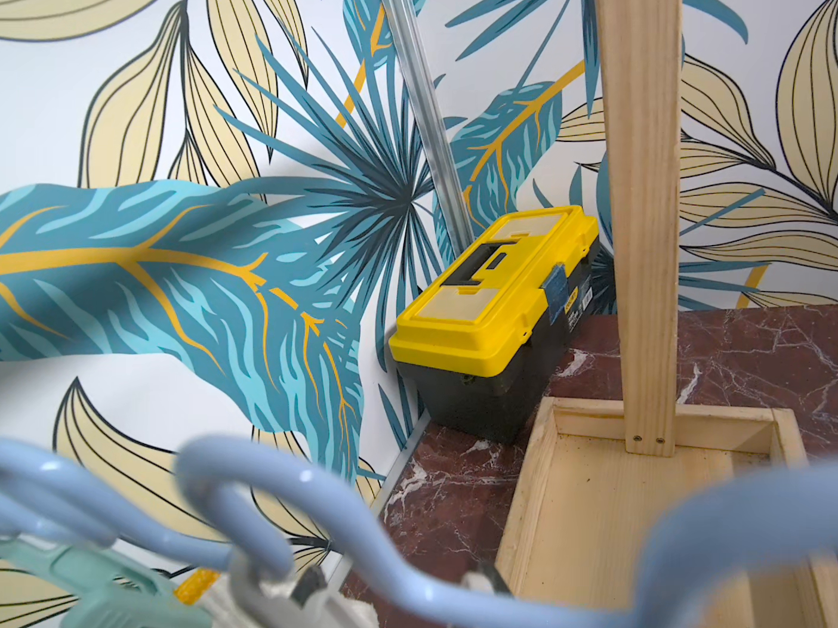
<question>How far off is the yellow-and-black toolbox located at (483, 333) from the hand's fingertips?
Options: 15.0 in | 29.6 in | 58.1 in | 7.6 in</question>
<answer>15.0 in</answer>
